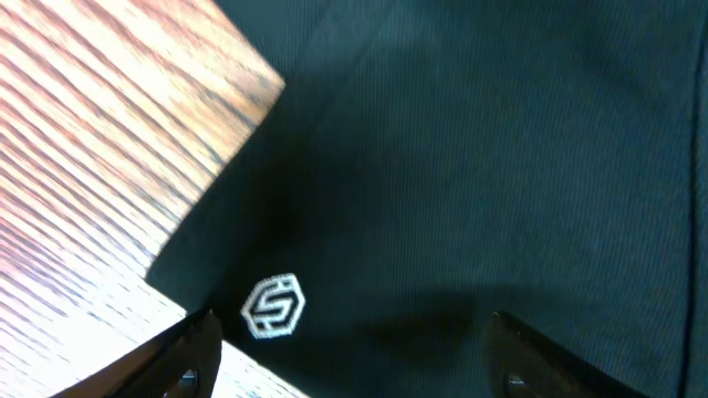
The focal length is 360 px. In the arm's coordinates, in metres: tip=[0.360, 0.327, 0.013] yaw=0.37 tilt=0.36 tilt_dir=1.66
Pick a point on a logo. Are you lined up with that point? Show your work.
Logo: pixel (271, 311)
Spot straight below the gripper: (345, 309)
Offset right in the picture ≈ -0.022 m
Offset up in the picture ≈ -0.001 m
Picture right, in the arm's axes = (cos(yaw), sin(yaw)) = (cos(0.37), sin(0.37)) = (0.932, 0.362)
Picture up, in the arm's axes = (-sin(yaw), cos(yaw)) = (-0.362, 0.932)
Move = offset right × picture right + offset up × picture up = -0.022 × (0.932, 0.362) + (-0.001) × (-0.362, 0.932) = (-0.020, -0.009) m
New position = tip + move = (0.360, 0.327) + (-0.020, -0.009) = (0.340, 0.318) m
Distance to move = √((-0.020)² + (-0.009)²) = 0.022 m
Lined up (within 0.02 m)? 0.022 ≥ 0.02, so no
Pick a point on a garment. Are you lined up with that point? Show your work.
Garment: pixel (462, 178)
Spot straight below the gripper: (345, 309)
Offset right in the picture ≈ 0.035 m
Offset up in the picture ≈ 0.039 m
Picture right, in the arm's axes = (cos(yaw), sin(yaw)) = (cos(0.37), sin(0.37)) = (0.932, 0.362)
Picture up, in the arm's axes = (-sin(yaw), cos(yaw)) = (-0.362, 0.932)
Move = offset right × picture right + offset up × picture up = 0.035 × (0.932, 0.362) + 0.039 × (-0.362, 0.932) = (0.019, 0.049) m
New position = tip + move = (0.360, 0.327) + (0.019, 0.049) = (0.379, 0.376) m
Distance to move = √(0.019² + 0.049²) = 0.053 m
Lined up (within 0.02 m)? 0.053 ≥ 0.02, so no
